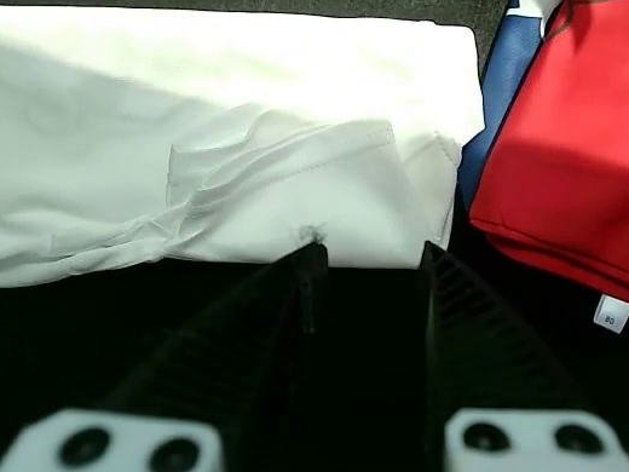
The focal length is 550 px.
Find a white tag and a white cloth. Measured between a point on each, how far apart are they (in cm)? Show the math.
White tag: at (611, 315), depth ~ 29.0 cm
White cloth: at (131, 137), depth ~ 24.9 cm
Offset across the image ~ 25.3 cm
Depth offset = 29.0 - 24.9 = 4.1 cm
Straight-line distance = sqrt(offset across the image**2 + depth offset**2) = sqrt(25.3**2 + 4.1**2) = 25.6 cm
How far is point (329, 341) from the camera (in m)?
0.289
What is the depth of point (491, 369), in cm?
9.1
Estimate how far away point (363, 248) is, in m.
0.238
